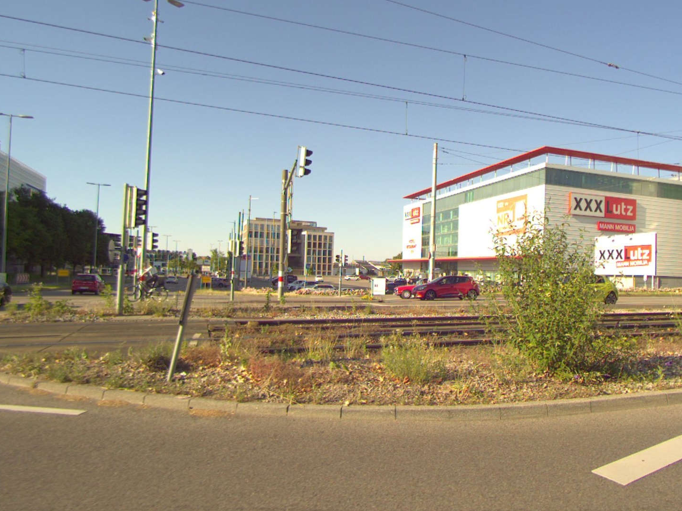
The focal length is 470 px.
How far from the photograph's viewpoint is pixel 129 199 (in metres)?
13.6

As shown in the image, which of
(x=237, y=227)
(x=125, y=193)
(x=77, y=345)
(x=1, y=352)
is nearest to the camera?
(x=1, y=352)

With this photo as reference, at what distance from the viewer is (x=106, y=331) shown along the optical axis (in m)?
10.1

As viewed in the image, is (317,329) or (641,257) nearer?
(317,329)

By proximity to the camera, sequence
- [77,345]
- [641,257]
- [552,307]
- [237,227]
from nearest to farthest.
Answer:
[552,307] < [77,345] < [641,257] < [237,227]

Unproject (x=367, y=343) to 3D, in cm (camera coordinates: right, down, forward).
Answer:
(53, 162, 899)

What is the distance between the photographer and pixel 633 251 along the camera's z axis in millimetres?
47023

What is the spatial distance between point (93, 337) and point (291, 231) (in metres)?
14.6

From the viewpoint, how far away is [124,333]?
978 centimetres

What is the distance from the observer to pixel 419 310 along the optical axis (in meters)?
16.1

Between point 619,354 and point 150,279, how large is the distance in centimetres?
2040

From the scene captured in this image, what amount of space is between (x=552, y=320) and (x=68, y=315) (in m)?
12.0

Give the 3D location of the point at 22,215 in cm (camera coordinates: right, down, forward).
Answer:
(-4988, -601, 7902)

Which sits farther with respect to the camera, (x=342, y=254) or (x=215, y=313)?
(x=342, y=254)

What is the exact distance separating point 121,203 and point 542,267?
12.0 meters

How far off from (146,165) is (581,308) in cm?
2177

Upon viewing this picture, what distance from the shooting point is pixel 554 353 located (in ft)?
17.0

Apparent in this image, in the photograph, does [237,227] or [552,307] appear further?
[237,227]

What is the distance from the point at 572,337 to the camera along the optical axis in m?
4.98

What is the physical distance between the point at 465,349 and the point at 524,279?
11.4ft

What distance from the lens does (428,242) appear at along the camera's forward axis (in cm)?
3762

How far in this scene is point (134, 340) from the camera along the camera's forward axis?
350 inches

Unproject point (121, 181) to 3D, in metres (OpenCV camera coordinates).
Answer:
(-6.02, -1.97, 13.62)
